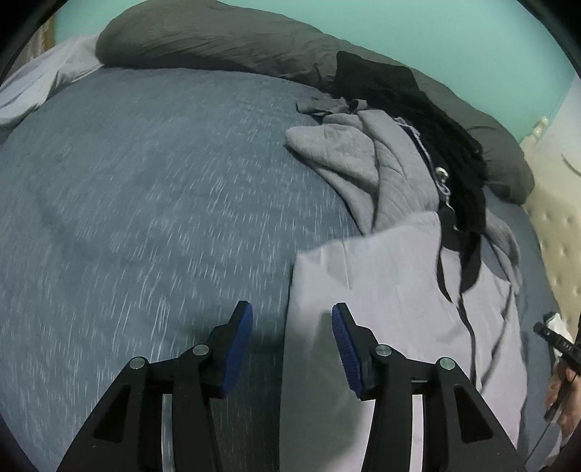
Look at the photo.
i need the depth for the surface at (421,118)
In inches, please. 9.9
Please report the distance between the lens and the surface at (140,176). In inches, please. 7.5
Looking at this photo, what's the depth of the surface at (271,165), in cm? 25.0
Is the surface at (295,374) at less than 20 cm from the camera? yes
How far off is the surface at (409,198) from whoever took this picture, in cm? 22.6
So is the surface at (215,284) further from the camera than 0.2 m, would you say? no
